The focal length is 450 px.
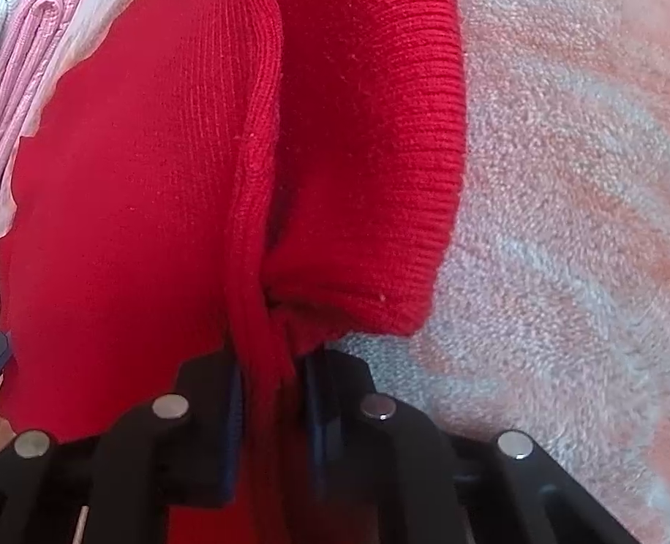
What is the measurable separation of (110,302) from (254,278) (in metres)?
0.094

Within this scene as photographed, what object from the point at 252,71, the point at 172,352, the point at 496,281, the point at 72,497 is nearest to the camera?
the point at 72,497

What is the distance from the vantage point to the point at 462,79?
8.1cm

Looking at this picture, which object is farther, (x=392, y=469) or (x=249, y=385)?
(x=249, y=385)

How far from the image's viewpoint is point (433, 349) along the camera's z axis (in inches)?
3.65

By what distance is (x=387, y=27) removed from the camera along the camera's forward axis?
8.3cm

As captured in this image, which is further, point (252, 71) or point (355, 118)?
point (252, 71)

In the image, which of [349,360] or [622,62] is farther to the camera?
[349,360]

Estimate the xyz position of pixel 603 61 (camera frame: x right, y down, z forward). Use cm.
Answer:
(5.4, -3.8, 6.9)

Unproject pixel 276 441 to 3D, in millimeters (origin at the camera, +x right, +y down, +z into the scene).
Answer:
(-12, 40, 99)

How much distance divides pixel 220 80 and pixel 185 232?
0.160 feet

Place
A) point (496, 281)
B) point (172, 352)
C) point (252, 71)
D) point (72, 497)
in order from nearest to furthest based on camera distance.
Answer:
1. point (72, 497)
2. point (496, 281)
3. point (252, 71)
4. point (172, 352)

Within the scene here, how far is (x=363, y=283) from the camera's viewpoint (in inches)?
3.29

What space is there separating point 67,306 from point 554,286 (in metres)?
0.211

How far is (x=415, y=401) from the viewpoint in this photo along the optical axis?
0.095 metres

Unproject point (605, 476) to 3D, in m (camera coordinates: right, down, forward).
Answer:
(0.050, 0.038, 0.065)

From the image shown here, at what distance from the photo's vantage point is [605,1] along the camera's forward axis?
6.7 centimetres

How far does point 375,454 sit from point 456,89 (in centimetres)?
6.9

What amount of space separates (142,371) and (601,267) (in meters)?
0.142

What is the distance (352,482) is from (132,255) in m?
0.121

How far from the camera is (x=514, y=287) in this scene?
3.22 inches

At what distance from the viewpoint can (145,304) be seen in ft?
0.481

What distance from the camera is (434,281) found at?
8.3cm
